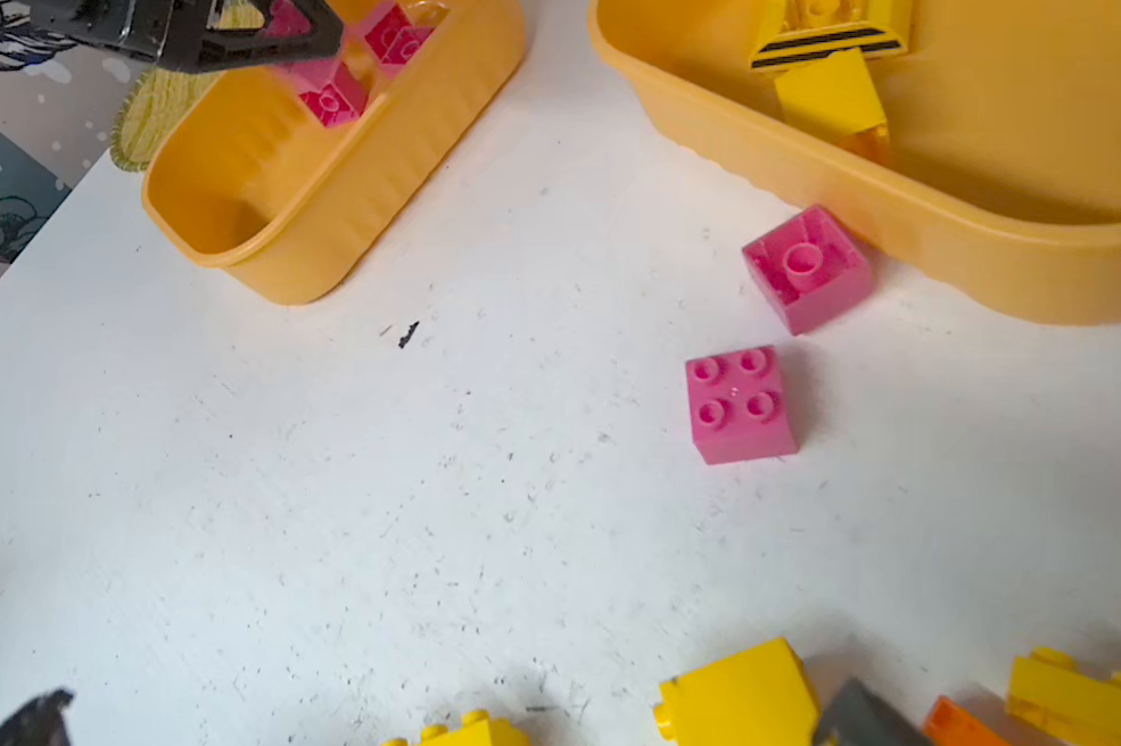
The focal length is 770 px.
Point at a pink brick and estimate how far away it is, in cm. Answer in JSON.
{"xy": [810, 266], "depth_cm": 28.7}
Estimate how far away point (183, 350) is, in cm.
47.9
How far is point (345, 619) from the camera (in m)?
0.32
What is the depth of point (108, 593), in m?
0.40
